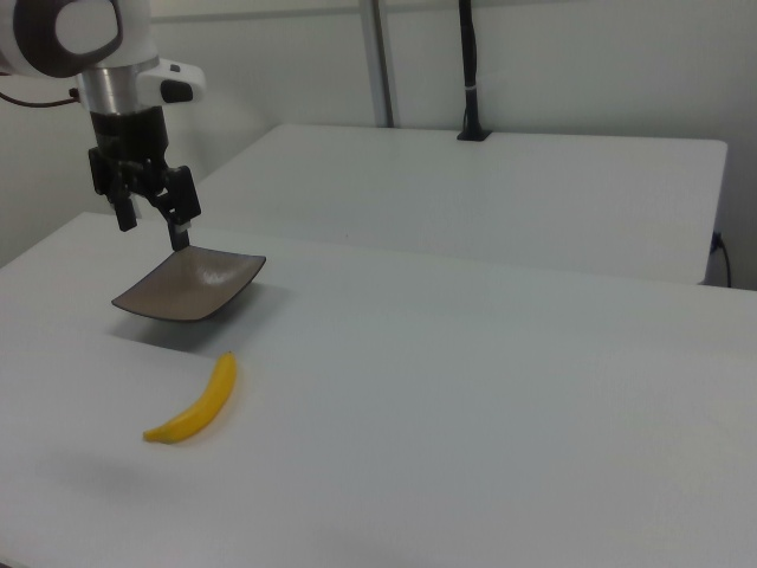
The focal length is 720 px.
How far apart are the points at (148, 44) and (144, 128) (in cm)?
8.6
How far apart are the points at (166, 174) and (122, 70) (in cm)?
11.5
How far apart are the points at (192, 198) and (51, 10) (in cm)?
24.5
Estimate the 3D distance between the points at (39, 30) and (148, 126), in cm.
16.8
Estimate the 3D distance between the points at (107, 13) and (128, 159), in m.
0.161
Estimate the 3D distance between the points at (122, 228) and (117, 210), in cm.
2.6
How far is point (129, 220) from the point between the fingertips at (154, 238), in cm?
4.5
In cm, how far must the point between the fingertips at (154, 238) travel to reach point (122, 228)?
4.5
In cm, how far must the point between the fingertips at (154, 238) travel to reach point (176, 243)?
5.2
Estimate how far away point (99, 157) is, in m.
0.840
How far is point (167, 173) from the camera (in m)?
0.777
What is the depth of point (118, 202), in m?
0.866
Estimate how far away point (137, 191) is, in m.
0.825
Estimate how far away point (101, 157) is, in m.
0.841
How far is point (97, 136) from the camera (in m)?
0.776
